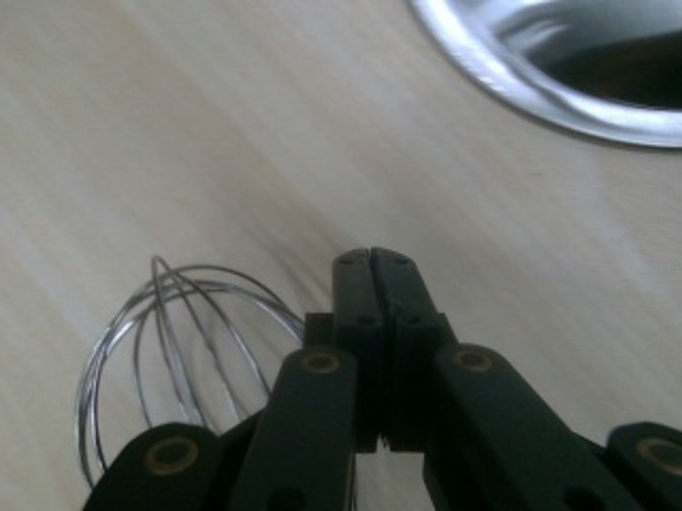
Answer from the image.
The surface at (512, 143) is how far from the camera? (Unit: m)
0.120 m.
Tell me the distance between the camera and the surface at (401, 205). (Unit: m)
0.125 m.
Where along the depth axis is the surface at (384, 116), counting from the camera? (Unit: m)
0.125 m.
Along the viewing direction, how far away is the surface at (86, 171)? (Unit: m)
0.140 m.
